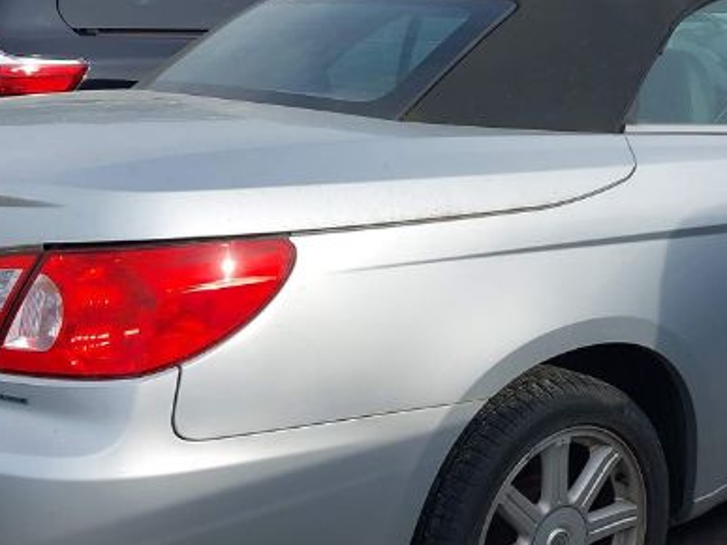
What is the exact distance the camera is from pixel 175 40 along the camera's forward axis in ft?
19.2

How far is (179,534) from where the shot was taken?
2.19 meters

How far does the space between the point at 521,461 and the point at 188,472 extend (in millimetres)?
721

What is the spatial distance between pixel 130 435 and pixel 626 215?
117 cm

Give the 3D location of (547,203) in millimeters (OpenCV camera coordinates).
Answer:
(370, -137, 2612)

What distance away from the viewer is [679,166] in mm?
2904

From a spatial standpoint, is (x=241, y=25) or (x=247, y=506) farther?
(x=241, y=25)

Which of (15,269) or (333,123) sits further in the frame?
(333,123)

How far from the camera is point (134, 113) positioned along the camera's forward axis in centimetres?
299

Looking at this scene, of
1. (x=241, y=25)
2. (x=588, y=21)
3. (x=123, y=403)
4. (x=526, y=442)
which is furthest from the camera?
(x=241, y=25)

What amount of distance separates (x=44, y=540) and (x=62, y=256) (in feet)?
1.55

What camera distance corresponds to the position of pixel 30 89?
5.43 m

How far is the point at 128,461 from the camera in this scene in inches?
84.7

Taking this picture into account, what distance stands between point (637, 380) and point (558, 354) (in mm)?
430

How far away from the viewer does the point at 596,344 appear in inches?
107

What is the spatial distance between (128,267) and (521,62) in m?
1.18

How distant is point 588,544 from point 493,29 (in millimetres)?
1206

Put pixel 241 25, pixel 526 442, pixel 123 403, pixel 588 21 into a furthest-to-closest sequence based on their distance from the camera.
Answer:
pixel 241 25
pixel 588 21
pixel 526 442
pixel 123 403

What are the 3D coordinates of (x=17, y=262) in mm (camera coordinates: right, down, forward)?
(-588, -16, 2269)

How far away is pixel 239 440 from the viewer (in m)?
2.22

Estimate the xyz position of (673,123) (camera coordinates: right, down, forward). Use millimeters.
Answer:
(723, -348, 3029)

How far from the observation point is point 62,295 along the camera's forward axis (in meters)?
2.22

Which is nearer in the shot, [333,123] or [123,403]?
[123,403]
